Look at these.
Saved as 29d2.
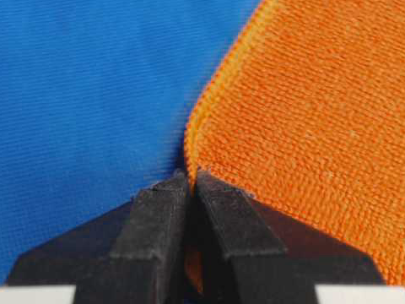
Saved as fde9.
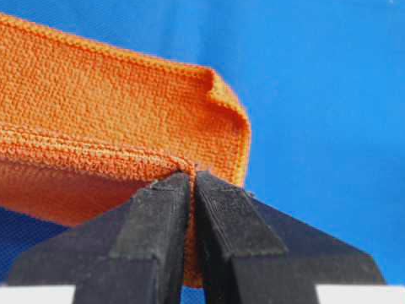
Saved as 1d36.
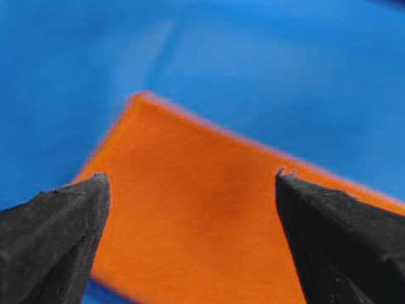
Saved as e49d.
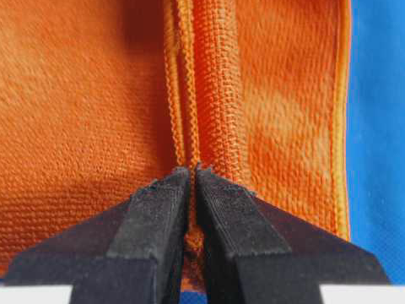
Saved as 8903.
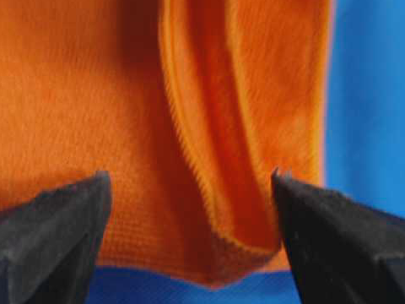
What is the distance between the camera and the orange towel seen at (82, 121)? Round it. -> Roughly 7 inches
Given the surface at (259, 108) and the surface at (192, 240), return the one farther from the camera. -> The surface at (259, 108)
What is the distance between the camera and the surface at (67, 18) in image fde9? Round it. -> Roughly 10 inches
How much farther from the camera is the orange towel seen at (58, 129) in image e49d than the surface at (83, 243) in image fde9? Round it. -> 4 inches
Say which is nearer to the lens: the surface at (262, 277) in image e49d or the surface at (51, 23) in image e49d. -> The surface at (262, 277) in image e49d
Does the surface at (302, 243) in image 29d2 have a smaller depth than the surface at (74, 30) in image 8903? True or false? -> True
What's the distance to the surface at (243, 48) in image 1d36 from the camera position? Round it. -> Roughly 19 inches
